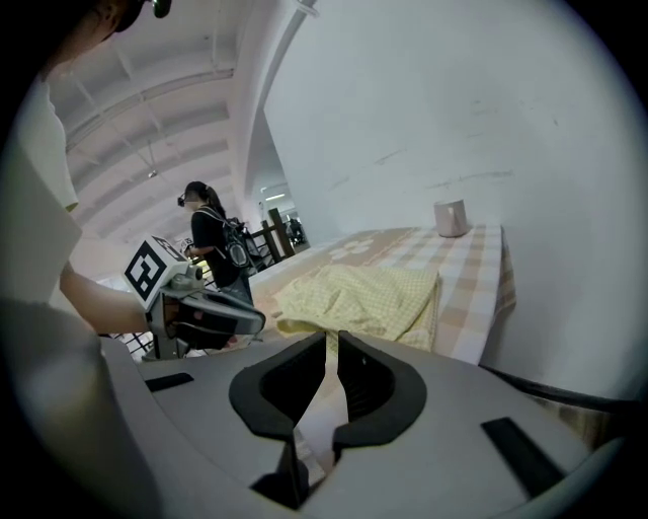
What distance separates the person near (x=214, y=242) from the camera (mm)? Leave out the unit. 997
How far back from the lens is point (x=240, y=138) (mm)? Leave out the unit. 1880
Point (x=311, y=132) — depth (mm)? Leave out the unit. 757
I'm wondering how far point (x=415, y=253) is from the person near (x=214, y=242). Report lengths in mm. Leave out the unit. 1270
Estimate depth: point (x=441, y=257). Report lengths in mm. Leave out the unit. 278
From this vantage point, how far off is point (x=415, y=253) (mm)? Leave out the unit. 339
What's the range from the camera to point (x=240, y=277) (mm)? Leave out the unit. 1100
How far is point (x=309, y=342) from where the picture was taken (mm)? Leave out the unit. 89
